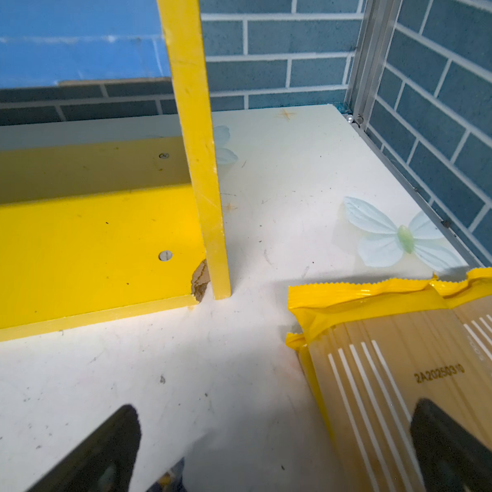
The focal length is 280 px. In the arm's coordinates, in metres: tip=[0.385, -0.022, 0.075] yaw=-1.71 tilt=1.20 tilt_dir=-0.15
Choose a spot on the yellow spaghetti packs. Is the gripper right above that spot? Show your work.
Yellow spaghetti packs: at (468, 374)
Spot straight below the gripper: (263, 452)
Error right in the image ≈ 0.095 m
Error up in the image ≈ 0.022 m
Image right, in the arm's axes = (cos(yaw), sin(yaw)) = (cos(-1.71), sin(-1.71)) = (-0.139, -0.990)
Image up, in the arm's axes = (-sin(yaw), cos(yaw)) = (0.990, -0.139)
Move = error right × image right + error up × image up = 0.095 × (-0.139, -0.990) + 0.022 × (0.990, -0.139) = (0.009, -0.097) m
Target = tip + move = (0.385, -0.022) + (0.009, -0.097) = (0.394, -0.119) m
Length of the move = √(0.009² + (-0.097)²) = 0.097 m
Lined up (within 0.02 m)? 0.097 ≥ 0.02, so no
